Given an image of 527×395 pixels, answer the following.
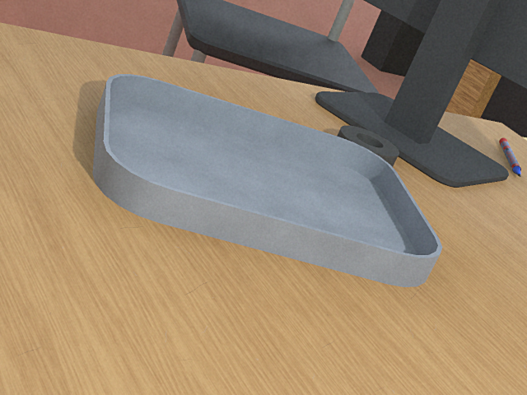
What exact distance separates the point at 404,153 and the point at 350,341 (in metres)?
0.440

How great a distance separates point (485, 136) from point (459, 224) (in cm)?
39.9

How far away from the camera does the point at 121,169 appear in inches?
25.17

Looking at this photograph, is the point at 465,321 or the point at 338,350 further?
the point at 465,321

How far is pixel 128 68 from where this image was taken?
926 millimetres

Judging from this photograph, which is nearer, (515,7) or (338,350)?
(338,350)

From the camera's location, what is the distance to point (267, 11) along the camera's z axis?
4508 millimetres

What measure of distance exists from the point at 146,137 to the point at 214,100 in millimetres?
106

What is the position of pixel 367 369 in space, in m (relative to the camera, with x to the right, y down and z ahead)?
(0.068, 0.112, 0.574)

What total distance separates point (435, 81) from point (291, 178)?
11.91 inches

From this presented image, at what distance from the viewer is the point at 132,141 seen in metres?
0.752

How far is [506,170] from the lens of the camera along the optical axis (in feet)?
3.581

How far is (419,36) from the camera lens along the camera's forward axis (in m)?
4.276

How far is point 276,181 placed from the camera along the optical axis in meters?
0.794

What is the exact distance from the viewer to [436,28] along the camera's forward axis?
40.31 inches

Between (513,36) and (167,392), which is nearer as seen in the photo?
(167,392)

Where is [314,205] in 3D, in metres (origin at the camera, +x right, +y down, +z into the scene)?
(0.045, 0.007, 0.779)
